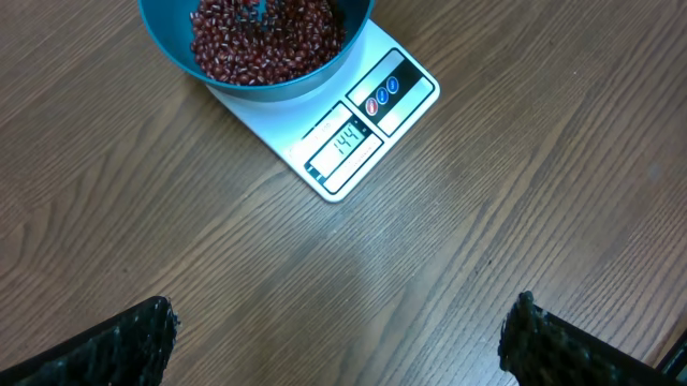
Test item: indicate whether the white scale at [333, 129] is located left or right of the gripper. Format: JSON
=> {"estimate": "left"}
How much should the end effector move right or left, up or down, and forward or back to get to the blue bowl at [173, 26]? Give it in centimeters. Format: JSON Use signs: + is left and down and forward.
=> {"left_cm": 13.2, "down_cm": -7.1, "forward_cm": 22.5}
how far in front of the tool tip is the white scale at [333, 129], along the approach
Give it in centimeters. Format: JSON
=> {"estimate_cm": 23.5}
